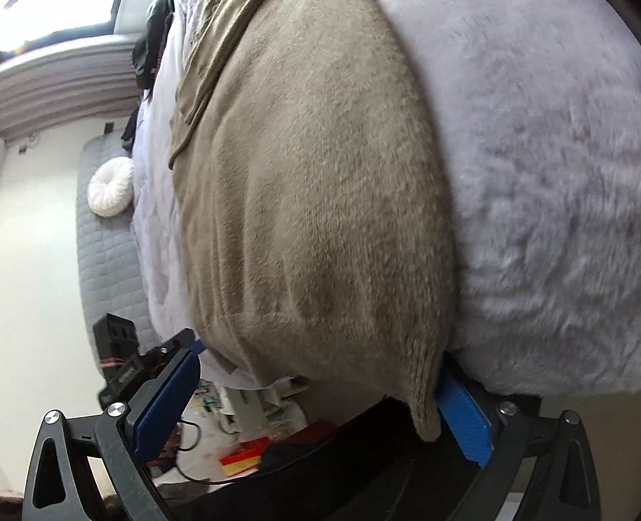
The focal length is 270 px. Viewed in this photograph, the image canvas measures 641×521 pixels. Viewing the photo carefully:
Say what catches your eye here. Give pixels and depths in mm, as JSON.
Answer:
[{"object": "white round cushion", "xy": [111, 193], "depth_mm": 1111}]

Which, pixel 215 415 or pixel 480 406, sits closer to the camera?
pixel 480 406

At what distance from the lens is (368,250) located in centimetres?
8.2

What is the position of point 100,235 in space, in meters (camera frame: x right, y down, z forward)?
(-1.237, -0.161, 1.144)

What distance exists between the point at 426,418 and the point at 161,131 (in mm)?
700

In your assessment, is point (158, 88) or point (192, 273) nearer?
point (192, 273)

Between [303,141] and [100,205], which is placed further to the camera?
[100,205]

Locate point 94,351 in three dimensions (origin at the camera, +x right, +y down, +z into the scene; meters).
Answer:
(-1.256, 0.486, 1.034)

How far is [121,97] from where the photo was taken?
1401 millimetres

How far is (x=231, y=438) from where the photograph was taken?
1213 millimetres

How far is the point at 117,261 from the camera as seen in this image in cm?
115.6

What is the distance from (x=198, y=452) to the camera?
3.634 feet

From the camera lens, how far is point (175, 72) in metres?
0.422

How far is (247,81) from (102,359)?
1.162 feet

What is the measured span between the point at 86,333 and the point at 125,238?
599 millimetres

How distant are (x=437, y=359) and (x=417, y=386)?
13mm

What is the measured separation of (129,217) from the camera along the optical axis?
1.228 m

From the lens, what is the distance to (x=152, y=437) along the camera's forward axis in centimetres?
6.0
